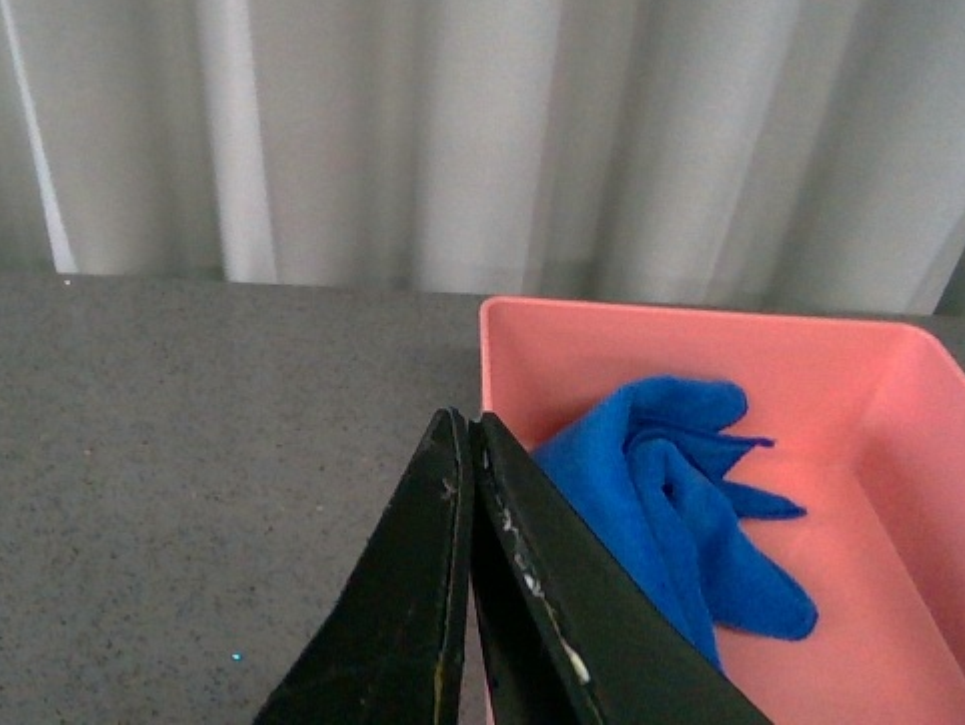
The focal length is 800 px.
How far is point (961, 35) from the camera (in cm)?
51.0
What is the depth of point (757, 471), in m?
0.481
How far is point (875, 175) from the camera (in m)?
0.580
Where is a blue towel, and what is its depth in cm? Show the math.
Location: (641, 465)
Edge pixels: (614, 394), (802, 636)
Apparent span = √((802 − 614)² + (636 − 394)²) = 306 px
Physical span ≈ 13.8 cm
Distance = focal length × physical span / apparent span = 800 × 13.8 / 306 = 36.1 cm
